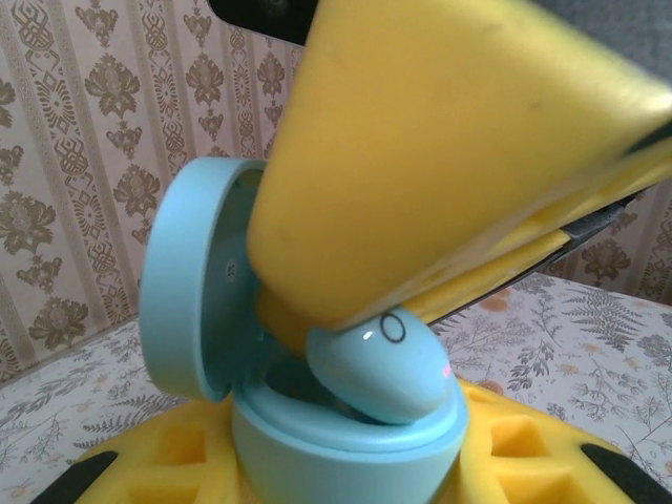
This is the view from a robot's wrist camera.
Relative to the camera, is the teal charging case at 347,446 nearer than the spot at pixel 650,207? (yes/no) yes
